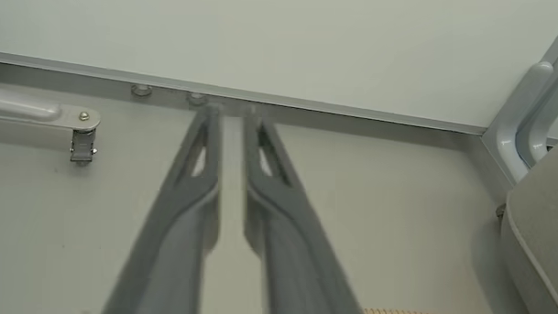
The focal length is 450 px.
What's the distance from my viewpoint to point 500,237 in inches? Roughly is fine. approximately 29 in
Give me the depth of point 460,244. (in inches) Roughly is fine. approximately 28 in
Report the depth value at point 405,303. (in inches) Roughly is fine. approximately 24 in
Compute the depth of point 413,254 in camera coordinates. (in inches) Roughly is fine. approximately 26 in
How far into the scene is point 100,70, counting from the camera in inches? Roughly is fine. approximately 30 in
how far point 460,244 from point 405,303
(in inches) Roughly is fine. approximately 6 in
How far is point 370,189 from me, looking through this camera in inches? Roughly is fine. approximately 29 in
Find the distance between point 112,10 and point 370,189. (in inches) Roughly is fine. approximately 20 in
